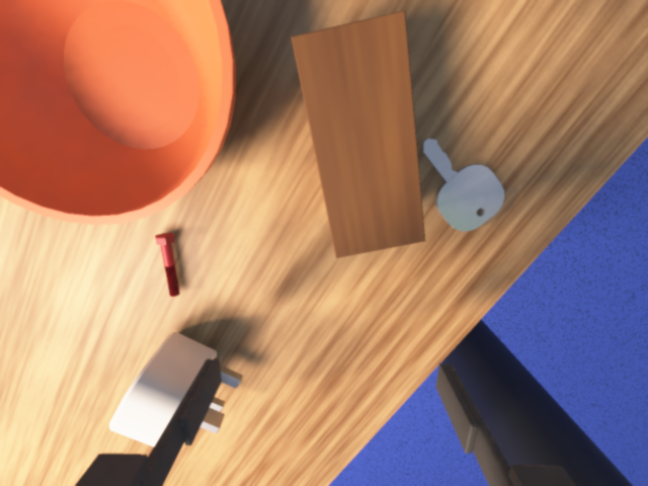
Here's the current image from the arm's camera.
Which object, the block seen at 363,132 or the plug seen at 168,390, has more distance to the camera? Farther: the plug
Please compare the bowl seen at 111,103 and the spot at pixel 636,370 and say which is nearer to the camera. The bowl seen at 111,103 is the nearer one.
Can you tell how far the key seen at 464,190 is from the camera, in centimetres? It's 13.2 centimetres away.
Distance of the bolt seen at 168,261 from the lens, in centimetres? Looks like 13.8 centimetres.
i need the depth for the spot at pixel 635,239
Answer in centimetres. 92.0 centimetres or so.
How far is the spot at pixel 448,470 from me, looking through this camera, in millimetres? The camera is 1268 millimetres from the spot at pixel 448,470.
